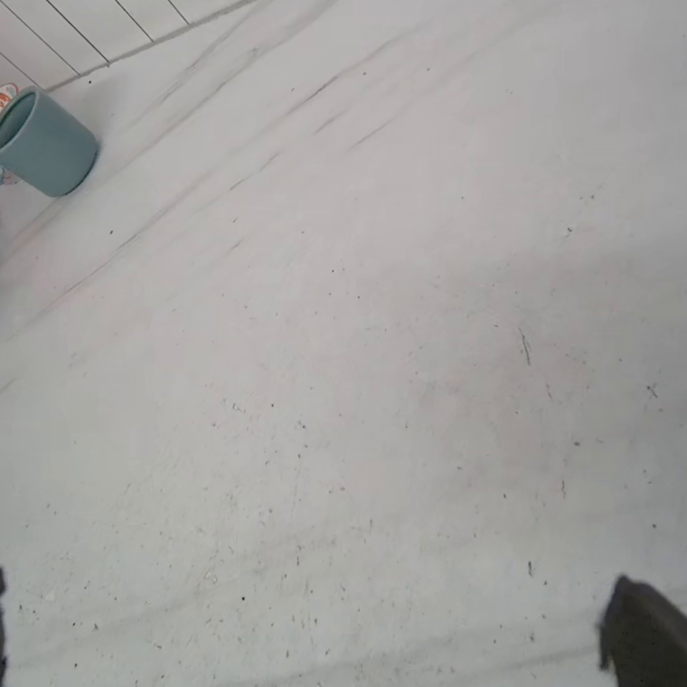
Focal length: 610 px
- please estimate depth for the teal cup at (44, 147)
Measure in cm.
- Its depth is about 54.8 centimetres.
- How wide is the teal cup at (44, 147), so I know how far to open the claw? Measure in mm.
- My estimate is 99 millimetres.
